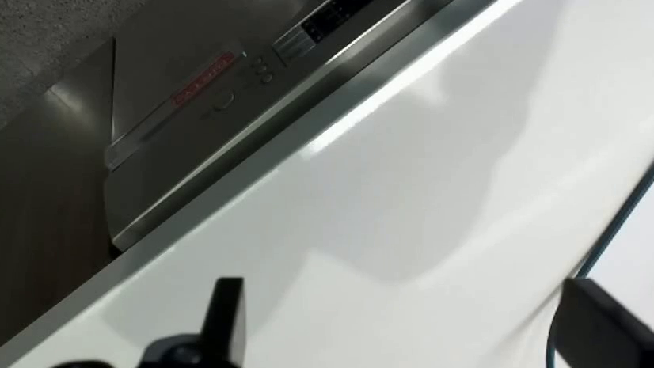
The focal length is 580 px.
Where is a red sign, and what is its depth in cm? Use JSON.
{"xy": [223, 61], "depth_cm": 57.0}
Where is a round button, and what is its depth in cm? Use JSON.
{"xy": [223, 100], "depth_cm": 50.2}
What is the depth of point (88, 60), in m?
1.07
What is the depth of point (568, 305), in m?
0.15
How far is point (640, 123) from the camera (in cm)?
50.2
